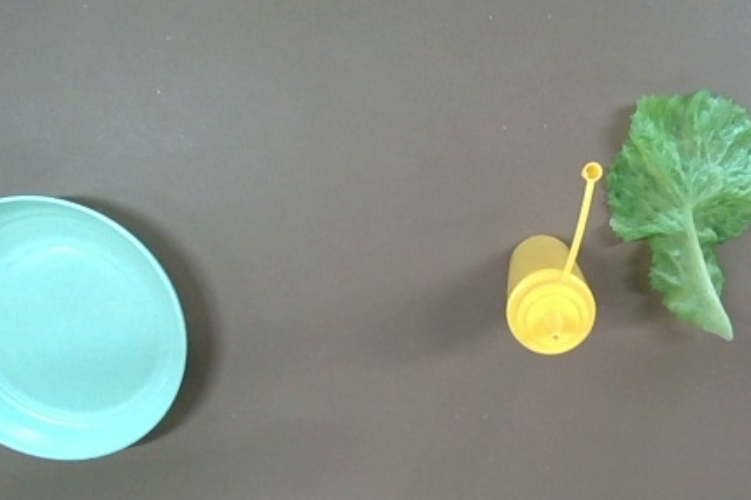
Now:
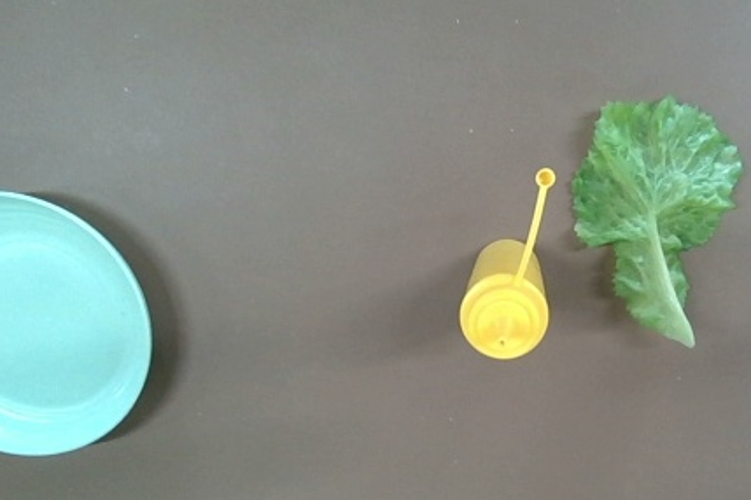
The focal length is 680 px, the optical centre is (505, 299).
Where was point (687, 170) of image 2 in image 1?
[722, 163]
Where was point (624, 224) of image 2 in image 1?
[659, 218]
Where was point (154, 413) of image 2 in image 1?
[189, 416]
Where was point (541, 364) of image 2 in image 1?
[576, 360]
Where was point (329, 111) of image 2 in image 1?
[363, 109]
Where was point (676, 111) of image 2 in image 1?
[711, 103]
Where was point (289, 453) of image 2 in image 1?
[324, 454]
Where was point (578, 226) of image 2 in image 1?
[613, 221]
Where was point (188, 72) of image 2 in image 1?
[220, 73]
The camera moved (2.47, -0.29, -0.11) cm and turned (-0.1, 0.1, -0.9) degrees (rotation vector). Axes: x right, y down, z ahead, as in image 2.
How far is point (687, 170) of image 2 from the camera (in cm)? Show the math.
In image 1: (722, 163)
Lens distortion: small
With the camera's turn undone = (722, 163) rotated by (0.1, -0.1, 0.9) degrees = (723, 165)
Shift in x = 723 - 687 = 36 px
Pixels from centre = 723 - 505 = 218 px
Depth = (focal length × move right - pixels from centre × move ahead) / shift = (680 × 2.47 - 218 × (-0.11)) / 36 = (1679.6 - (-23.98)) / 36 = 1703.58 / 36 = 47.3 cm
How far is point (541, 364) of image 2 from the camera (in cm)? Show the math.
In image 1: (576, 360)
Lens distortion: small
With the camera's turn undone = (576, 360) rotated by (0.1, -0.1, 0.9) degrees = (574, 360)
Shift in x = 574 - 541 = 33 px
Pixels from centre = 574 - 505 = 69 px
Depth = (focal length × move right - pixels from centre × move ahead) / shift = (680 × 2.47 - 69 × (-0.11)) / 33 = (1679.6 - (-7.59)) / 33 = 1687.19 / 33 = 51.1 cm
